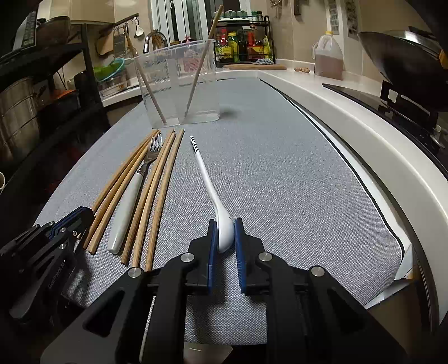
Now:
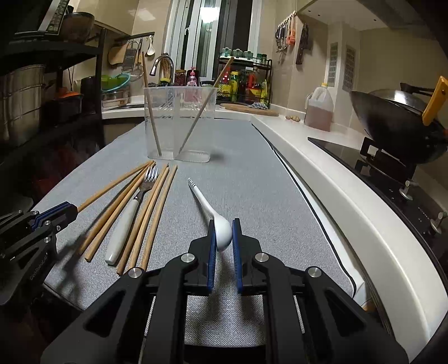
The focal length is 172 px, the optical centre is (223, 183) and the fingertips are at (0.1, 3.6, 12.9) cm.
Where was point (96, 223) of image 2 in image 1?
[99, 209]
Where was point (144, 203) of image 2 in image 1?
[149, 175]
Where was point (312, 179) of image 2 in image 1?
[338, 123]
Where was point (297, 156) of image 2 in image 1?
[317, 102]
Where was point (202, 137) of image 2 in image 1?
[208, 98]
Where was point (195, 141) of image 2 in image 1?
[199, 104]
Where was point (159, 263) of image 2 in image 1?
[168, 244]
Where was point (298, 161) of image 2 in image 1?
[318, 106]
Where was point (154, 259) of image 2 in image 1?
[162, 239]
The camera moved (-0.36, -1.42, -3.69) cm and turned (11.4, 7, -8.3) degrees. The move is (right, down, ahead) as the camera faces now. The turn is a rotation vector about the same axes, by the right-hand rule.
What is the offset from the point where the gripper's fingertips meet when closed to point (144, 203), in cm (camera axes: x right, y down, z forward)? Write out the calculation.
Same point in image 1: (149, 175)
Lens distortion: too large to triangulate
Estimated depth ≈ 21.9 cm
Right of the camera ≈ -10.9 cm
Down from the camera ≈ 2.8 cm
From the fingertips = (right, down, depth) − fingertips = (-10.9, 2.8, 21.9) − (0.1, 3.6, 12.9) = (-11.0, -0.8, 9.0) cm
If I closed now, would that point be between the fingertips? no
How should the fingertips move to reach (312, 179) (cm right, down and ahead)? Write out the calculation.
Same point in image 1: (338, 123)
Lens distortion: too large to triangulate
Estimated depth ≈ 26.2 cm
Right of the camera ≈ 15.0 cm
Down from the camera ≈ -0.7 cm
From the fingertips = (right, down, depth) − fingertips = (15.0, -0.7, 26.2) − (0.1, 3.6, 12.9) = (14.9, -4.3, 13.3) cm
If I closed now, would that point be between the fingertips? no
